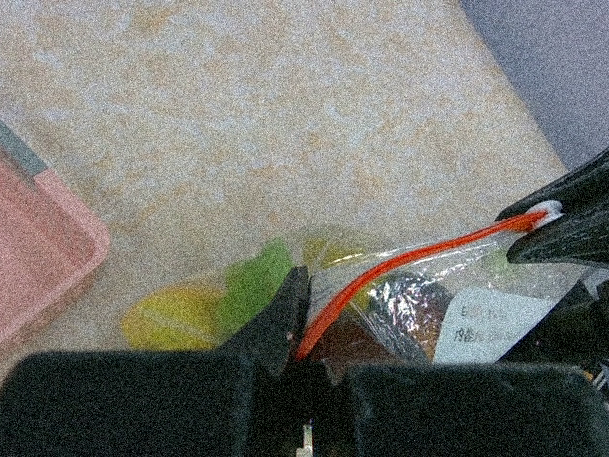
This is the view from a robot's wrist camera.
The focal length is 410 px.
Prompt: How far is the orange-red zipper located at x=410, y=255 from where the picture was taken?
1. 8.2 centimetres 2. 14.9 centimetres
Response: 2

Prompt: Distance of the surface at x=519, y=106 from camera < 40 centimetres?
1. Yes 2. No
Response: 2

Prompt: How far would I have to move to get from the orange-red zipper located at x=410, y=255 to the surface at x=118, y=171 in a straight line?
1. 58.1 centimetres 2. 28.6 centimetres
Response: 2

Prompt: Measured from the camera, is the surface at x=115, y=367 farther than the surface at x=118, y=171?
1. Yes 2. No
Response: 2

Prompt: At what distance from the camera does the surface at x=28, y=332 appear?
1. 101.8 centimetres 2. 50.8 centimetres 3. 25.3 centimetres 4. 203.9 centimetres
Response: 3

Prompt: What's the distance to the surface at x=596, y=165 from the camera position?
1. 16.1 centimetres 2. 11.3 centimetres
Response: 1

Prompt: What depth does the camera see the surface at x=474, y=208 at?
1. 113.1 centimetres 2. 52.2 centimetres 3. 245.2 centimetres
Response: 2

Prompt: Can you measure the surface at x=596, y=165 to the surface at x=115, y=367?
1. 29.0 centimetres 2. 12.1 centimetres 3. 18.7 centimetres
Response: 3

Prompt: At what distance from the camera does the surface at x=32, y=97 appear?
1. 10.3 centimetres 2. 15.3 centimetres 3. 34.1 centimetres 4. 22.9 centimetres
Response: 3

